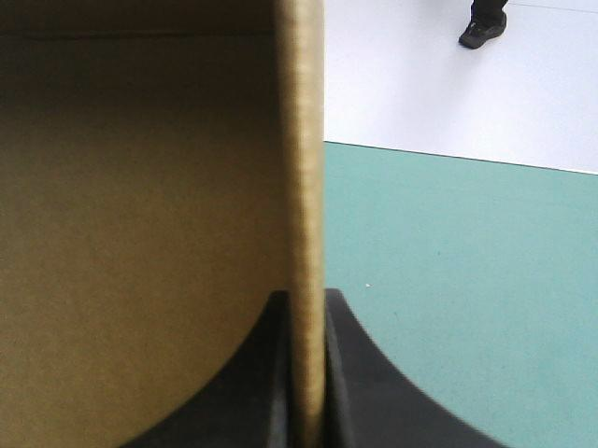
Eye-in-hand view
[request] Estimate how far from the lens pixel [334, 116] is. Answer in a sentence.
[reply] In camera coordinates, pixel [334, 116] has a depth of 61.6 cm.
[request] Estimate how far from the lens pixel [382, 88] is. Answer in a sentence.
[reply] In camera coordinates, pixel [382, 88] has a depth of 65.1 cm.
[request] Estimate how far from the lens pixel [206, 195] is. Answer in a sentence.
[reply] In camera coordinates, pixel [206, 195] has a depth of 17.2 cm.
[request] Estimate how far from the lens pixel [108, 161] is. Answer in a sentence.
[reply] In camera coordinates, pixel [108, 161] has a depth of 17.4 cm.
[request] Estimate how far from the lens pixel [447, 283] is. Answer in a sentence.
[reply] In camera coordinates, pixel [447, 283] has a depth of 48.4 cm.
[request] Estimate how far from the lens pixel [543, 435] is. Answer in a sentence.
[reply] In camera coordinates, pixel [543, 435] has a depth of 40.6 cm.
